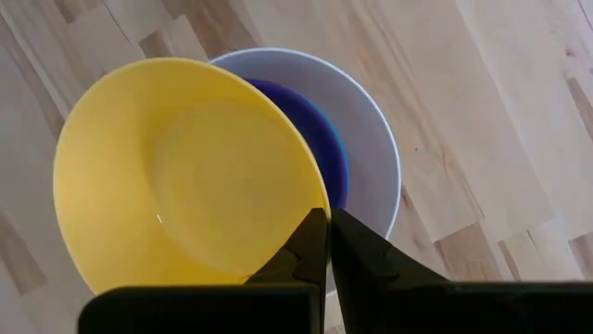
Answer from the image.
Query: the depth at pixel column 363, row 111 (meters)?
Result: Pixel column 363, row 111 sits 0.172 meters from the camera.
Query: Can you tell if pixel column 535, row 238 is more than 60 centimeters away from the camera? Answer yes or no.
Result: No.
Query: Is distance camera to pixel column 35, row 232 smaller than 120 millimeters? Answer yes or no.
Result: No.
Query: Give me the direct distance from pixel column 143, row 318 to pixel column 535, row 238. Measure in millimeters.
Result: Going straight from pixel column 143, row 318 to pixel column 535, row 238 covers 281 millimeters.
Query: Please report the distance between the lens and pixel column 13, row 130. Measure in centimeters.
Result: The z-distance from the camera to pixel column 13, row 130 is 25.7 centimeters.
